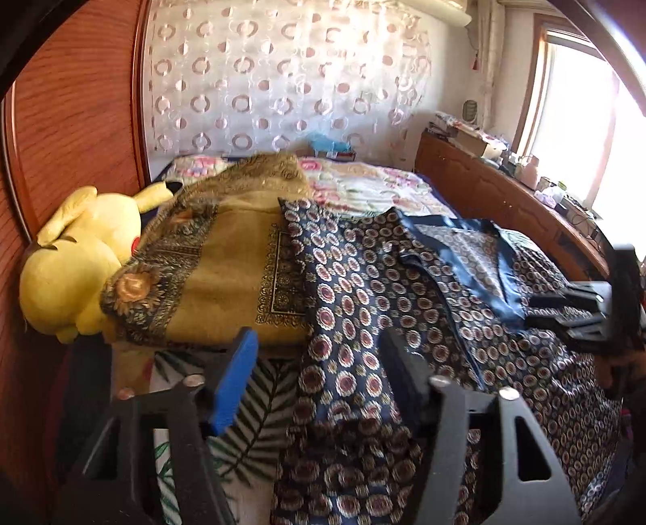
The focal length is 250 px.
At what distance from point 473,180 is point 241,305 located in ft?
6.13

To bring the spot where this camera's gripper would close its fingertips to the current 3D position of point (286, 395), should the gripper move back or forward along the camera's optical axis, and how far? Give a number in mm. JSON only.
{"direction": "forward", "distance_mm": 21}

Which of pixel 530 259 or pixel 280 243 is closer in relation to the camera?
pixel 280 243

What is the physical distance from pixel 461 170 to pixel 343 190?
1.16 meters

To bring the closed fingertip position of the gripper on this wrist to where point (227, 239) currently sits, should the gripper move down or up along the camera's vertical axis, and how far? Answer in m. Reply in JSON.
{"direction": "up", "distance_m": 0.061}

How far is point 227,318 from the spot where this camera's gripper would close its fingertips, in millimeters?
59

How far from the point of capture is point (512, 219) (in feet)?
3.87

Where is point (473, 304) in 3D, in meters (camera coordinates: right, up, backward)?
(0.175, -0.037, -0.236)

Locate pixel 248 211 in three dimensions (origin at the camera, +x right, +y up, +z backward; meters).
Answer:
(-0.064, 0.057, -0.223)

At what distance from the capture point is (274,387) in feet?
0.51

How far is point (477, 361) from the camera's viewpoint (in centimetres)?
18.3

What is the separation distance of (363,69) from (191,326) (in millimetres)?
2083

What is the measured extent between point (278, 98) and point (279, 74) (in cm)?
20.3

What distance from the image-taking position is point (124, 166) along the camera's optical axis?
0.68 m

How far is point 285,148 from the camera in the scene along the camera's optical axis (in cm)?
178.8

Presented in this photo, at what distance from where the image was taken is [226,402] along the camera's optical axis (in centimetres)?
7.2

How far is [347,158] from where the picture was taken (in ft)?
5.62

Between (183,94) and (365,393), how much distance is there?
2.06 m

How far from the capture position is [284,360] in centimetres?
17.0

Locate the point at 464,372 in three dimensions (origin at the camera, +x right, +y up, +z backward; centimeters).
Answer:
(12.6, -8.6, -17.3)

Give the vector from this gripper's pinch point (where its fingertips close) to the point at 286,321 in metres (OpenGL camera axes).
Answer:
(-0.018, 0.004, -0.022)

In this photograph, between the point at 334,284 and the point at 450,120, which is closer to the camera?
the point at 334,284

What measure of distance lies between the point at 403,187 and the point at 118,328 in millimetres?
1356

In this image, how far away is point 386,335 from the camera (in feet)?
0.33

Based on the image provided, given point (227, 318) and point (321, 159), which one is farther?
point (321, 159)

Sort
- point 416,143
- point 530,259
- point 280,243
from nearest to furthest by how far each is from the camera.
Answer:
point 280,243 < point 530,259 < point 416,143

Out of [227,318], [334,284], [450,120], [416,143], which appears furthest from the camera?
[416,143]
